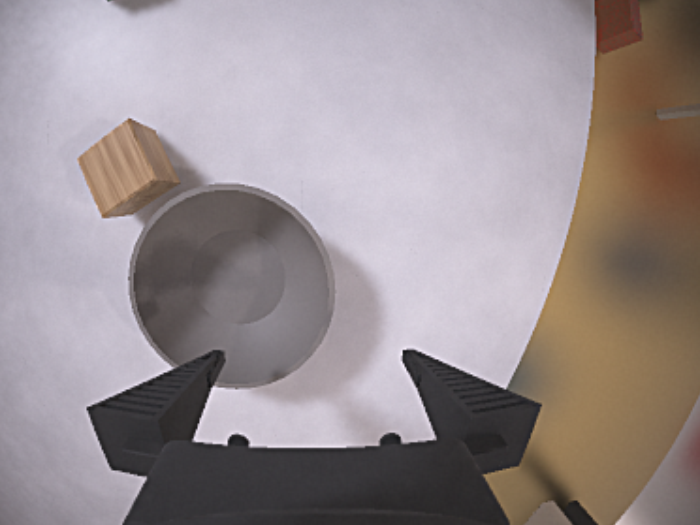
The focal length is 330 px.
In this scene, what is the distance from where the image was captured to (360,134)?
0.593 ft

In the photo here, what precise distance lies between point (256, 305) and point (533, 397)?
158.1 cm

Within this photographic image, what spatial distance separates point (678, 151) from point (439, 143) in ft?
7.734

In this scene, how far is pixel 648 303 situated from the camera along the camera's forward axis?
1.393m

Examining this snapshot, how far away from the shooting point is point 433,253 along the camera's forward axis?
0.201 m

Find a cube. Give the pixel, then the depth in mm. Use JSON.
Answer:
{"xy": [127, 170], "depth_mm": 129}

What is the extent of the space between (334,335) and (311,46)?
0.175 meters

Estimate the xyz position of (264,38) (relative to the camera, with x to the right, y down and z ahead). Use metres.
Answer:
(-0.047, -0.132, 0.161)

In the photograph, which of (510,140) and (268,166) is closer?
(268,166)

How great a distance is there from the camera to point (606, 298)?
1.300 meters

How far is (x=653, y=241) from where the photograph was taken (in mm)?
1321

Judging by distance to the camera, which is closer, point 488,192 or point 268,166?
point 268,166

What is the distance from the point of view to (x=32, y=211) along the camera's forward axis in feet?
0.494

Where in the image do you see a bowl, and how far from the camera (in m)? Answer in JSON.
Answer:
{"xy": [232, 283], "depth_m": 0.180}

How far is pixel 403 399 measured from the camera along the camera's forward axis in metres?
0.217

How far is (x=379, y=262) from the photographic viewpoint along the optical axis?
19.6cm

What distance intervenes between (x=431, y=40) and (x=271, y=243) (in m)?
0.163

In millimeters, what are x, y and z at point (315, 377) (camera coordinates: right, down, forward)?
(-21, 73, 203)
